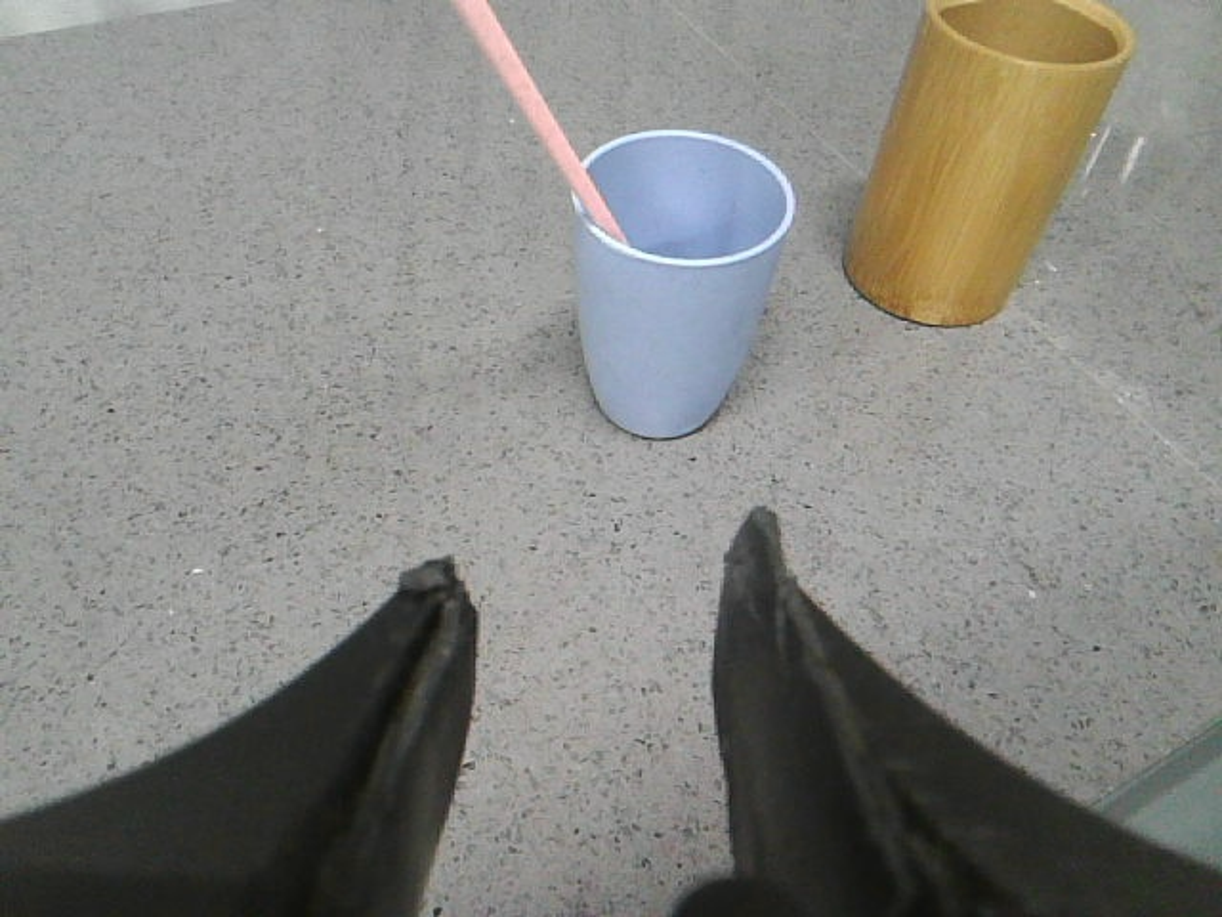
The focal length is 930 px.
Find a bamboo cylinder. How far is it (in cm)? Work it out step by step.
Location: (1007, 85)
Endpoints: (888, 122), (1066, 181)
Size in pixels = sqrt((1066 - 888)^2 + (181 - 122)^2) = 188 px
Real size ≈ 7.6 cm
Depth = focal length * real size / size in pixels = 930 * 7.6 / 188 = 37.6 cm
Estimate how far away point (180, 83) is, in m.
0.556
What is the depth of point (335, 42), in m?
0.596
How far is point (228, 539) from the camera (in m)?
0.350
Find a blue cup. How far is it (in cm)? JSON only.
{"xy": [673, 304], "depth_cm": 31.6}
